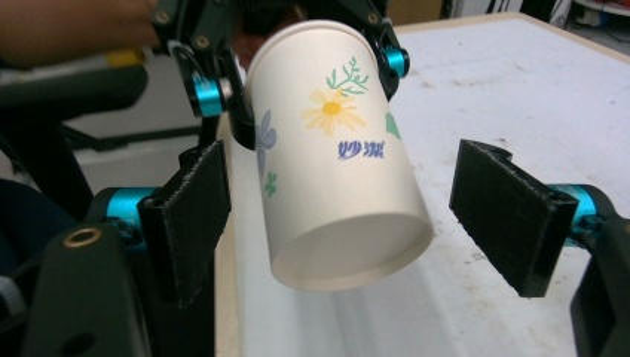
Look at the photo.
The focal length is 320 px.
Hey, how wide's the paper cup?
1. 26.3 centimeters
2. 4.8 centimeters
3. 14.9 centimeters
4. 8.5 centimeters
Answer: 2. 4.8 centimeters
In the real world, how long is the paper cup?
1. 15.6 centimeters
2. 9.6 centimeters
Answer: 2. 9.6 centimeters
